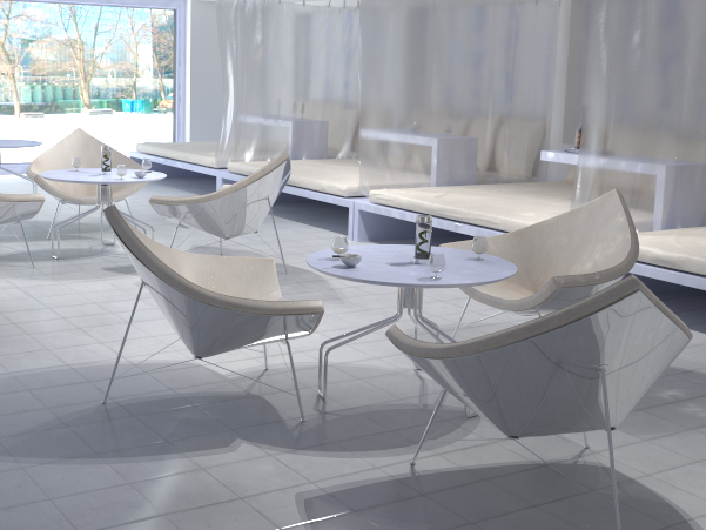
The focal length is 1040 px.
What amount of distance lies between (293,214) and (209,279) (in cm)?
475

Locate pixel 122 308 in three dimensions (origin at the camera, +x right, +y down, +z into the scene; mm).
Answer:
(-1208, 227, 5437)

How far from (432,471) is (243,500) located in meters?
0.65

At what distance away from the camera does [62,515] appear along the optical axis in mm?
2977

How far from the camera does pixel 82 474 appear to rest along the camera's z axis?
3272mm

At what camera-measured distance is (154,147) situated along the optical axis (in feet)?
35.3

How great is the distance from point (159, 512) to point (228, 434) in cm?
67

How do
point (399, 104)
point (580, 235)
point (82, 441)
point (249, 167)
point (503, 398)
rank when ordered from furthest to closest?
point (249, 167)
point (399, 104)
point (580, 235)
point (82, 441)
point (503, 398)

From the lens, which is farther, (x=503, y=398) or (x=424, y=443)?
(x=424, y=443)

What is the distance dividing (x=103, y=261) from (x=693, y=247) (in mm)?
3579

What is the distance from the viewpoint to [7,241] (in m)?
7.26

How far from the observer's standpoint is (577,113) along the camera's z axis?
873cm

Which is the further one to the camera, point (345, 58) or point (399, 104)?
point (345, 58)

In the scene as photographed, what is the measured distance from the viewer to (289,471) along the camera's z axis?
3361 millimetres

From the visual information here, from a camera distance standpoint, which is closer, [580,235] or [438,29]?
[580,235]

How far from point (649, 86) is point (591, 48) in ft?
1.63

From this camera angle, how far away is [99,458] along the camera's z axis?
340 centimetres

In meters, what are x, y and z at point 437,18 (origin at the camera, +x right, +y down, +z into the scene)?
(0.64, -1.87, 7.84)

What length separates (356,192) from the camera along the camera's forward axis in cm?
787

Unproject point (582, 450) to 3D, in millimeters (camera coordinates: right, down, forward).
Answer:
(790, 640, 3654)

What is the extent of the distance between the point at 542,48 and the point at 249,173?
106 inches

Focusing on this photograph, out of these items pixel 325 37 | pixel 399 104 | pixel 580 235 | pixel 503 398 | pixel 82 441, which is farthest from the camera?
pixel 325 37

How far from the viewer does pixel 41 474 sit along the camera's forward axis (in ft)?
10.7
